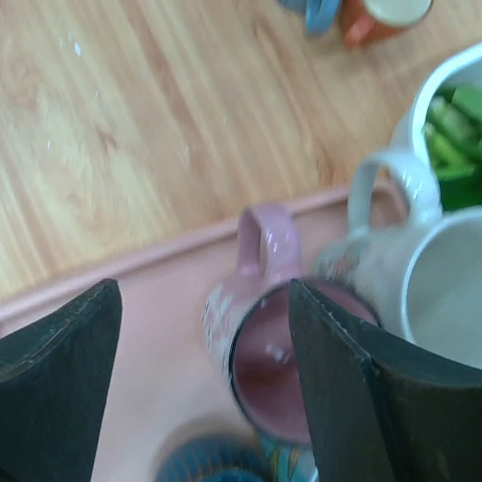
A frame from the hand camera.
Q1. Would a hand coming straight in from the left edge of the frame pass the mug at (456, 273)'s horizontal position before reaching the handle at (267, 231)'s?
A1. no

Q2. Which direction, left or right, in the image should the mug be carried to place it onto the handle?
A2. left

